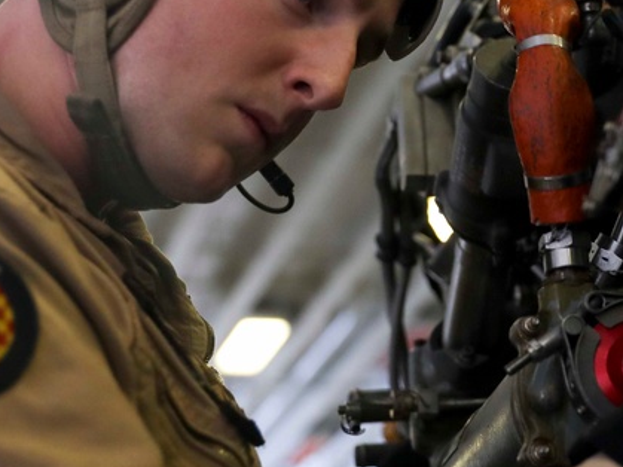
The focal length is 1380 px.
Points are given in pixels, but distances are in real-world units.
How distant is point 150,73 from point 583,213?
40 centimetres

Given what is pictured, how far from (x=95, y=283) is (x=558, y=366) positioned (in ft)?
1.39

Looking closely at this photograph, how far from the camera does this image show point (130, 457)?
899 millimetres

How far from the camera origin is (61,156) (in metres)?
1.29

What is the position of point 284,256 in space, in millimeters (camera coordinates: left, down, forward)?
(123, 108, 6548)

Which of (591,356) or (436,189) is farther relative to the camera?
(436,189)

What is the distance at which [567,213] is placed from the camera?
1.20 metres

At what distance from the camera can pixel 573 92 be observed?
119cm

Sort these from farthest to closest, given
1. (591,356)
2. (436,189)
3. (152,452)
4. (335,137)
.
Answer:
(335,137), (436,189), (591,356), (152,452)

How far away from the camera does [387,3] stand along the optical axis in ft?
4.43

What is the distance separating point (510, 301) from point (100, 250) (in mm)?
581

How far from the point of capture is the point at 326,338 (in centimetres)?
758

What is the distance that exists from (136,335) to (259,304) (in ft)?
20.3

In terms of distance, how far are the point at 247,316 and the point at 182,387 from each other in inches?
242

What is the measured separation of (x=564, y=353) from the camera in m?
1.20

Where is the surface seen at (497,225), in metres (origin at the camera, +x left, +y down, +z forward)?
(-0.20, -0.01, 1.46)

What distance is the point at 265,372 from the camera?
8.12 meters

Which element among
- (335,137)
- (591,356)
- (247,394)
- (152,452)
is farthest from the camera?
(247,394)

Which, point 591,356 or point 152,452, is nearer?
point 152,452

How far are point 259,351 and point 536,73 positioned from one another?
22.0ft

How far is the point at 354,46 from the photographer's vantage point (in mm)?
1296

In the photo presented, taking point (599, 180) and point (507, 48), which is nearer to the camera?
point (599, 180)

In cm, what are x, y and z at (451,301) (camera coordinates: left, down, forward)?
(-16, 8, 156)
